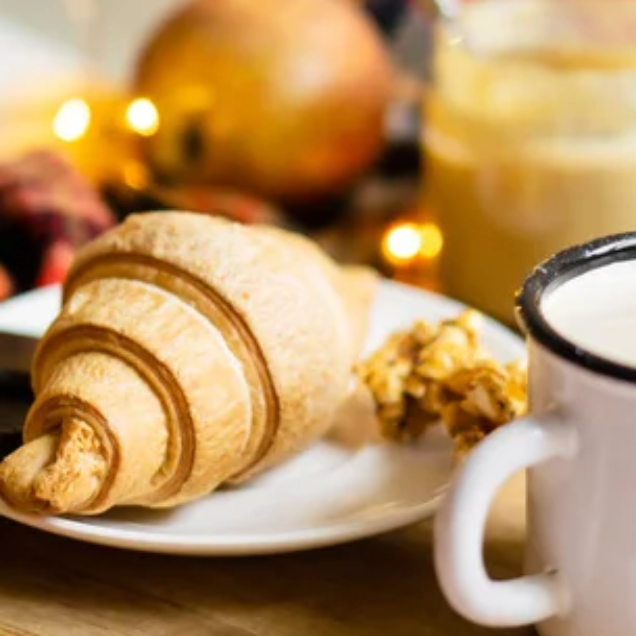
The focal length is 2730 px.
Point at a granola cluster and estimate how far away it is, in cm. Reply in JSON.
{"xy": [443, 382], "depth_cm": 69.5}
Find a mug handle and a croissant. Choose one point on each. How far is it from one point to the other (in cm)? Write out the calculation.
Mug handle: pixel (474, 518), depth ≈ 59.8 cm
Croissant: pixel (186, 363), depth ≈ 65.0 cm
Gap in the image plane ≈ 7.3 cm
Depth gap = 65.0 − 59.8 = 5.2 cm
Distance = √(gap in the image plane² + depth gap²) = √(7.3² + 5.2²) = 9.0 cm
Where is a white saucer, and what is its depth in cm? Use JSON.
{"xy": [255, 507], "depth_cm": 67.8}
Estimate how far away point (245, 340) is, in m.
0.662
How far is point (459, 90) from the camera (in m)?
0.838
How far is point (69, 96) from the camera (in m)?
1.012
